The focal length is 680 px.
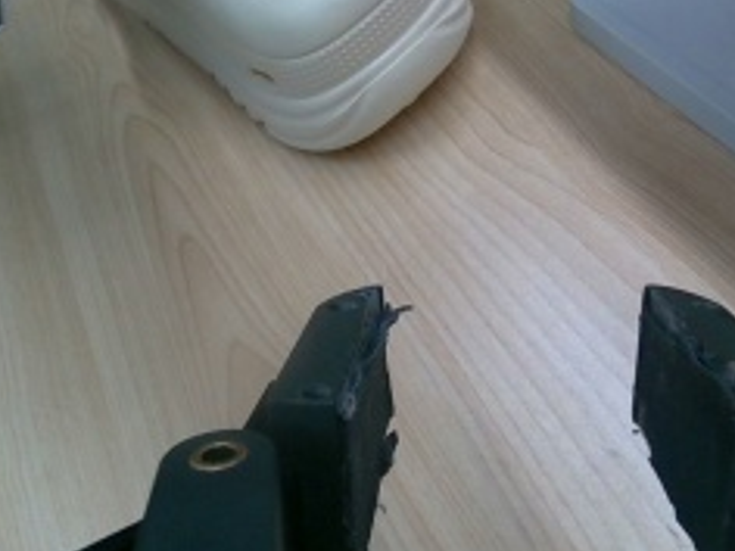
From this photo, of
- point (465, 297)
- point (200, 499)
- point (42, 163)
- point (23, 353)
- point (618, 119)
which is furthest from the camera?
point (42, 163)

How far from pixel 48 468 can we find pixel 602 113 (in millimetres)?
231

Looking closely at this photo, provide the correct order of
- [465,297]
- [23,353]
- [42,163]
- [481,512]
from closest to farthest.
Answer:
[481,512] < [465,297] < [23,353] < [42,163]

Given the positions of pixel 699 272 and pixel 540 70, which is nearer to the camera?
pixel 699 272

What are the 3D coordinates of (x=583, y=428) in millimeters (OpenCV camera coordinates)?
(62, 44, 186)

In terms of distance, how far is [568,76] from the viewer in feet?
0.871

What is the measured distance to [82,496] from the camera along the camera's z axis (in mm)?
225

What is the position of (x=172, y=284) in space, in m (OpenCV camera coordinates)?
(-0.071, 0.004, 0.266)

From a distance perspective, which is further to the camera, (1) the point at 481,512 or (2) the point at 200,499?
(1) the point at 481,512

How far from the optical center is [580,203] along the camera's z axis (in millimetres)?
229

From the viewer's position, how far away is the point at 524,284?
0.716 ft

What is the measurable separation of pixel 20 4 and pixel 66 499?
31.8 cm

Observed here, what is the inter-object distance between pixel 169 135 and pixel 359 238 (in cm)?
11.7

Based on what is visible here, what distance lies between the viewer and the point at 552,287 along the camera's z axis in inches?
8.43

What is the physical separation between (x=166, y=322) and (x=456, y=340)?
10.8cm

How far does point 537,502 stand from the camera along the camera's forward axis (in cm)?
17.9

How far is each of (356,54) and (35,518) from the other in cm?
18.5

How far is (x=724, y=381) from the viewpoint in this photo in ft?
0.234

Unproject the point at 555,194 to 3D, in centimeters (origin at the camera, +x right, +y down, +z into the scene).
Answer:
(6.7, -2.9, 23.5)

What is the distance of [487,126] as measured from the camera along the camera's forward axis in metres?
0.264

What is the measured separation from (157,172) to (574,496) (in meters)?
0.219

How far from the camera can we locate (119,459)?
229 millimetres

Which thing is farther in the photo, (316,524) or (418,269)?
(418,269)
